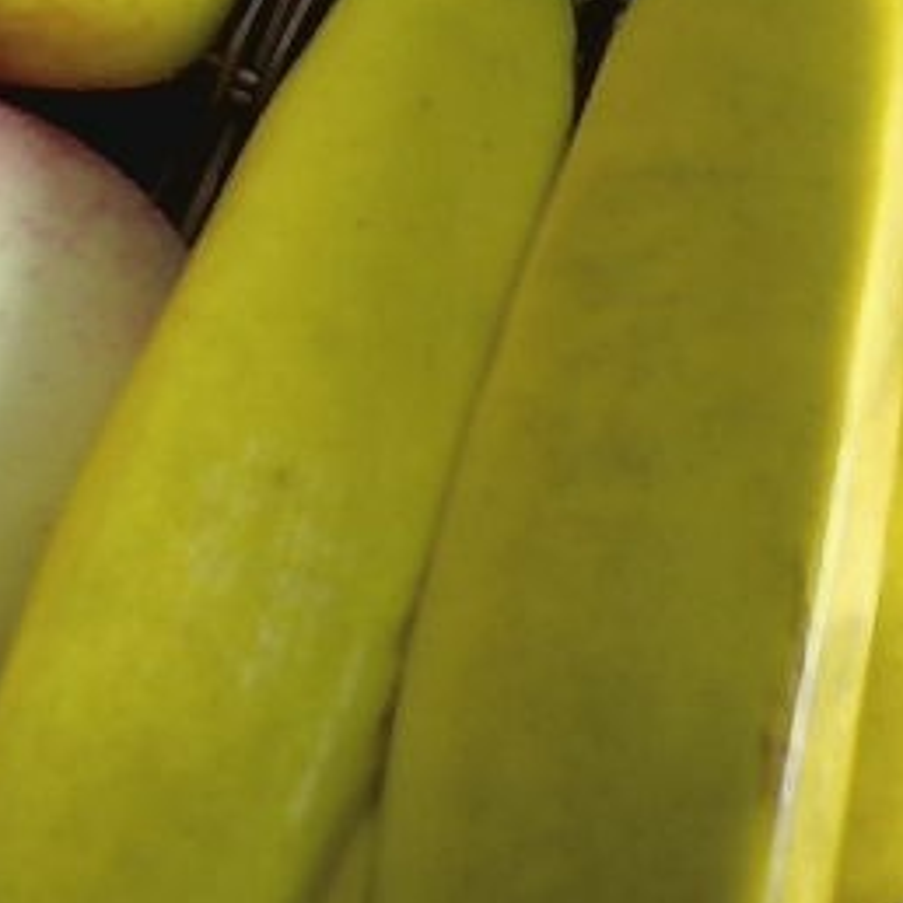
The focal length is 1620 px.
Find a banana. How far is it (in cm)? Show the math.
Location: (638, 642)
Opposite edges: (444, 525), (877, 586)
Size in the image = sqrt((877 - 444)^2 + (586 - 525)^2) = 437 px
Physical size ≈ 3.9 cm
Depth = focal length * physical size / size in the image = 1620 * 3.9 / 437 = 14.5 cm
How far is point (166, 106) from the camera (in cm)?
21.7
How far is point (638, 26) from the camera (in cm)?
16.6
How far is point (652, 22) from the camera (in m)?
0.165
